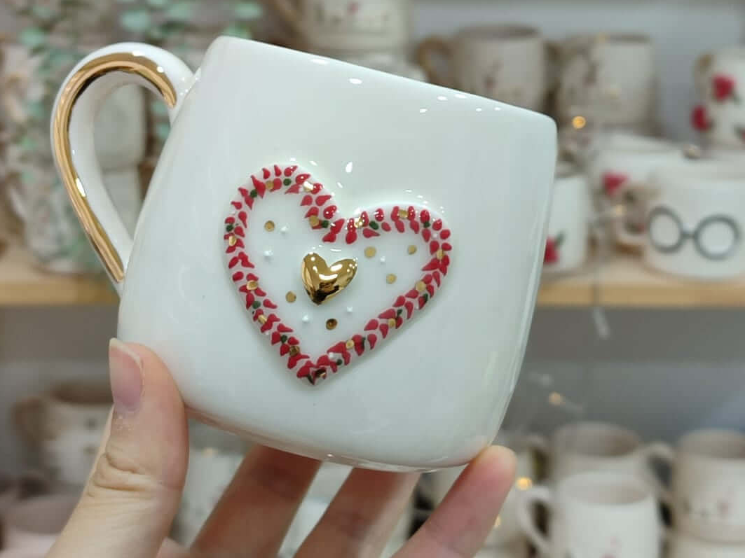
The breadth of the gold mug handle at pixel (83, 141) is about 1.1 in.
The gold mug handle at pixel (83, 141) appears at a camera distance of 16.2 in.
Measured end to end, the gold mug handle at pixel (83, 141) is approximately 2.2 in.
